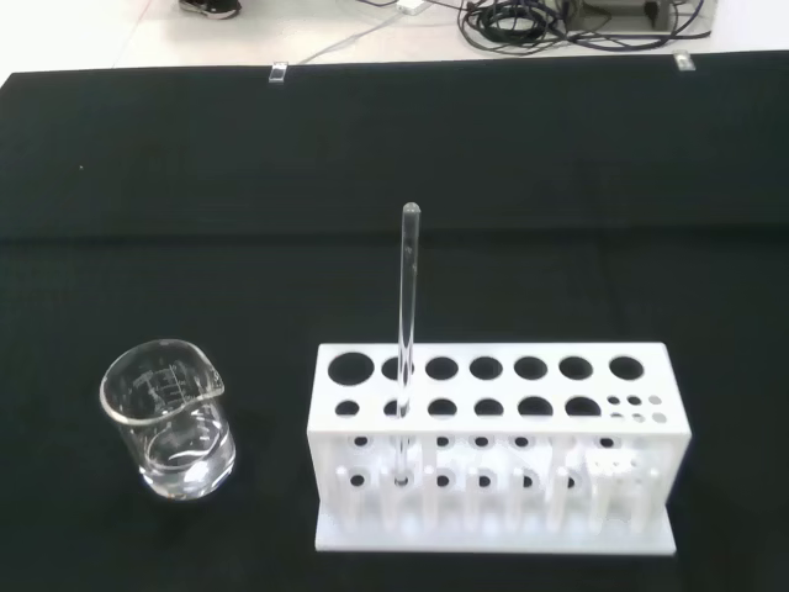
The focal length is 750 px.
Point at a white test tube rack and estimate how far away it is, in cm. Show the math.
Pixel: (493, 433)
Edges: (310, 448), (686, 448)
Size in the image = 686 − 310 = 376 px
True size ≈ 22.7 cm
Distance = focal length × true size / size in the image = 750 × 22.7 / 376 = 45.3 cm
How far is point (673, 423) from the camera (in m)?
0.45
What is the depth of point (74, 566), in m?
0.49
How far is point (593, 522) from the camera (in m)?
0.49
